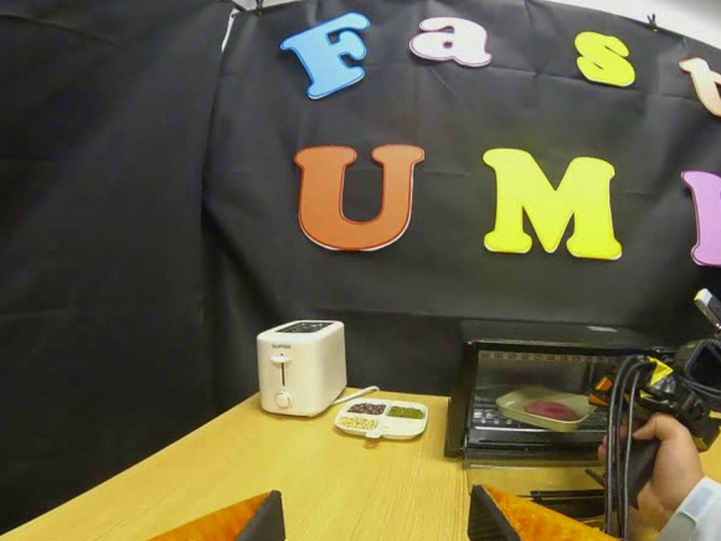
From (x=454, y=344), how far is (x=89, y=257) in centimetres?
81.8

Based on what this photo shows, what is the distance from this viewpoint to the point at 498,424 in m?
0.499

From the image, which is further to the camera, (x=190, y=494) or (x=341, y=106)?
(x=341, y=106)

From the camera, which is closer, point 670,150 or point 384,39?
point 670,150

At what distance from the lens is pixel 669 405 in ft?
0.778

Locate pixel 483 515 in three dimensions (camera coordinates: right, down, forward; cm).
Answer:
(4.4, 9.7, 11.0)

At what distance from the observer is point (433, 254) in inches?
34.45

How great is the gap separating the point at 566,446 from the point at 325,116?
971 millimetres

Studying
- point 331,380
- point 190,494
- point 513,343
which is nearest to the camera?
point 190,494

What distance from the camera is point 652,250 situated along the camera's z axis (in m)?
0.765

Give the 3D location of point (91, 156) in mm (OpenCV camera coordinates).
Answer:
(-567, -297, 670)

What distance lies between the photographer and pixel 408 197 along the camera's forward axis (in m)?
0.898

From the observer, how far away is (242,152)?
0.970m

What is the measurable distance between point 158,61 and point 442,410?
1.140m

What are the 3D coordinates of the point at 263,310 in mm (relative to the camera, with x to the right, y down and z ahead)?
(-235, 107, 938)

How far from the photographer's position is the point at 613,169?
0.819 metres

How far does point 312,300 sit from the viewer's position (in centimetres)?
90.9

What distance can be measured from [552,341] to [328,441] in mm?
358

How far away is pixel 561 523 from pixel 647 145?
1.096 metres

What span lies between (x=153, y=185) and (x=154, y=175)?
29 mm

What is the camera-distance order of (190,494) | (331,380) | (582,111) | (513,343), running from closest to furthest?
(190,494), (513,343), (331,380), (582,111)

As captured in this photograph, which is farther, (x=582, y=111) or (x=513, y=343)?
(x=582, y=111)

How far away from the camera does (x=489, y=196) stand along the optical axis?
34.18 inches
